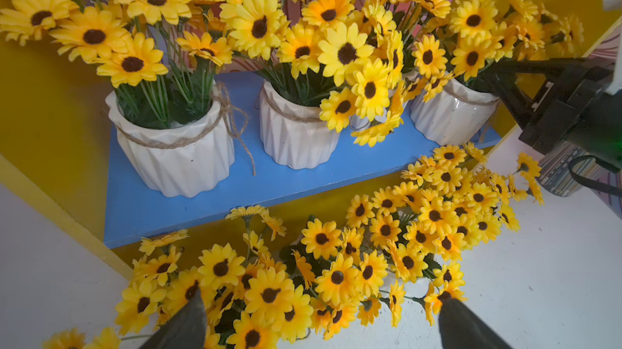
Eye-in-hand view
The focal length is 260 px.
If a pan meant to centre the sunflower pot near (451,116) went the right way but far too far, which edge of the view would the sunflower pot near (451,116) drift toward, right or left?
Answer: Left.
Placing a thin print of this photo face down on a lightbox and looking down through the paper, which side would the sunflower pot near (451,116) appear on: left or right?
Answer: Left.
